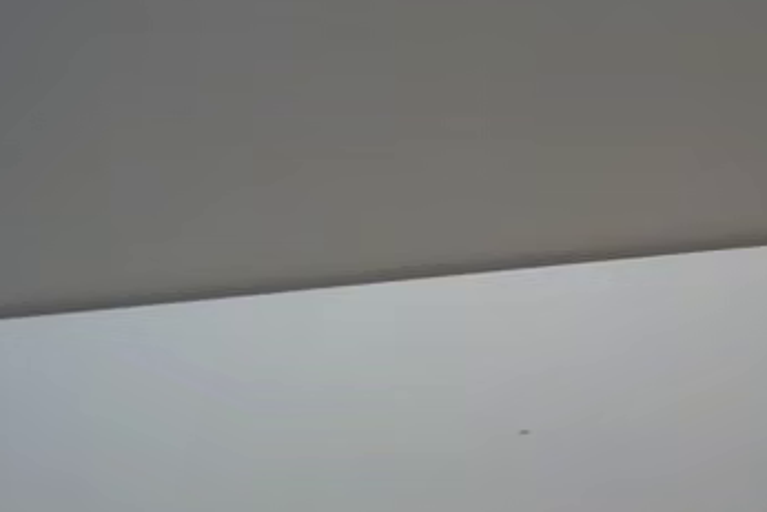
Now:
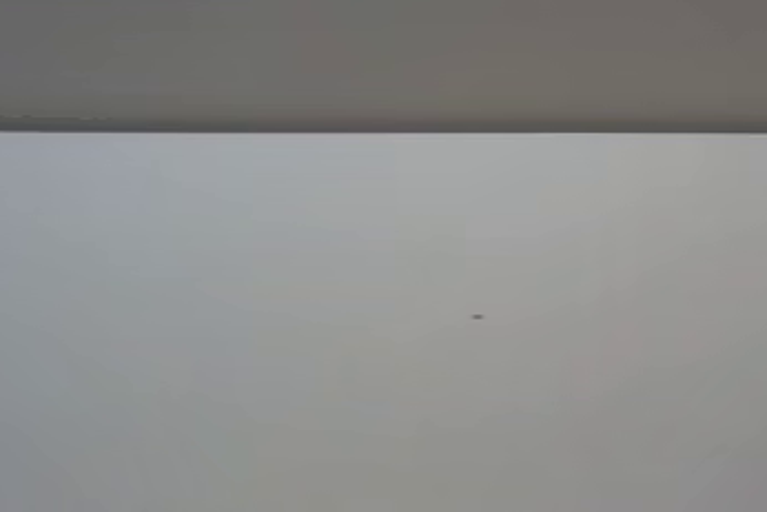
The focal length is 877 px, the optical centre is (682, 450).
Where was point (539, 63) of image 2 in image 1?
[565, 196]
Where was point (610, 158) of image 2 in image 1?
[631, 272]
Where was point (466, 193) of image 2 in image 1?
[508, 316]
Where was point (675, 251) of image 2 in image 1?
[690, 353]
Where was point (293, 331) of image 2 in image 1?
[370, 450]
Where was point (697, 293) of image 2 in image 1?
[711, 390]
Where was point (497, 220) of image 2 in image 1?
[535, 338]
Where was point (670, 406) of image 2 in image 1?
[690, 494]
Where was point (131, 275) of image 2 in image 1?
[235, 411]
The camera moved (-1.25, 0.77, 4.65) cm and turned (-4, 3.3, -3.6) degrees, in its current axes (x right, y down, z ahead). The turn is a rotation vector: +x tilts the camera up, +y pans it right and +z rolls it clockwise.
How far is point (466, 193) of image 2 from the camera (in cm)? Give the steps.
Match in image 1: (508, 316)
Lens distortion: small
With the camera's turn undone = (508, 316) rotated by (4, -3.3, 3.6) degrees = (463, 238)
Disparity in y = 238 − 193 = 45 px
Pixels from centre = 238 − 450 = -212 px
Depth = (focal length × move down − pixels from centre × move ahead) / disparity = (877 × 0.77 − (-212) × 4.65) / 45 = (675.29 − (-985.8)) / 45 = 1661.09 / 45 = 36.9 cm
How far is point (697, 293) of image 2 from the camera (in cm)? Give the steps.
Match in image 1: (711, 390)
Lens distortion: small
With the camera's turn undone = (711, 390) rotated by (4, -3.3, 3.6) degrees = (666, 329)
Disparity in y = 329 − 293 = 36 px
Pixels from centre = 329 − 450 = -121 px
Depth = (focal length × move down − pixels from centre × move ahead) / disparity = (877 × 0.77 − (-121) × 4.65) / 36 = (675.29 − (-562.65)) / 36 = 1237.94 / 36 = 34.4 cm
